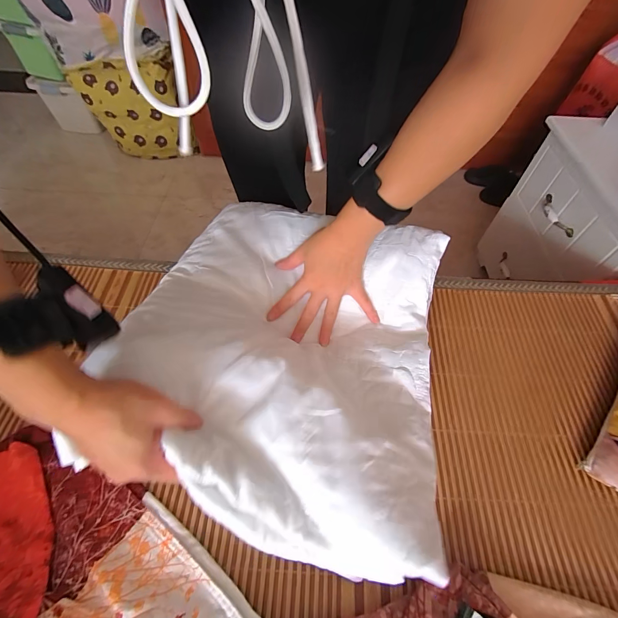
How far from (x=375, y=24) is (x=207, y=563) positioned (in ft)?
1.86

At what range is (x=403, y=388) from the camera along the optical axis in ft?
1.25

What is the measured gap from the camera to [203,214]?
4.457 feet

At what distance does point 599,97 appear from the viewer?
0.94 metres

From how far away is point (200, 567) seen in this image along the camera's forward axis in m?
0.34

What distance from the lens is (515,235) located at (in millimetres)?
938

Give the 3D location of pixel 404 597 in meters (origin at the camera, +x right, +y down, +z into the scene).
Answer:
(0.095, 0.286, 0.327)

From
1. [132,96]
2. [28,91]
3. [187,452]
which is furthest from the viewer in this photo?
[28,91]

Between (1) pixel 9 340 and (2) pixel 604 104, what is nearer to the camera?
(1) pixel 9 340

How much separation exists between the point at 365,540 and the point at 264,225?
0.40 metres

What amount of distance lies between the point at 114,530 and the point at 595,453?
567mm

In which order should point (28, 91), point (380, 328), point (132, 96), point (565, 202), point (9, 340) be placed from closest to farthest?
point (9, 340), point (380, 328), point (565, 202), point (132, 96), point (28, 91)

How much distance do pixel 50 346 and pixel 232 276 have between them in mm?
257

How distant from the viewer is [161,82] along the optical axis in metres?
1.26

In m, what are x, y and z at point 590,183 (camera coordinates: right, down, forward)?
(0.612, -0.274, 0.716)

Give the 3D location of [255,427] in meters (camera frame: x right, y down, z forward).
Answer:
(-0.050, 0.111, 0.309)

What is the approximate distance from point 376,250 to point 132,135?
4.576 feet

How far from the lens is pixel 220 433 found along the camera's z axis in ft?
0.98

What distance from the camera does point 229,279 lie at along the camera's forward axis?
1.483ft

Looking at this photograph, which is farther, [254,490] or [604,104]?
[604,104]

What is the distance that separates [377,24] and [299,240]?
0.825 feet

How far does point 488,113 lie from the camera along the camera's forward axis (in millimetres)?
254

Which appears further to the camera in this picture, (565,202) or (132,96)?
(132,96)
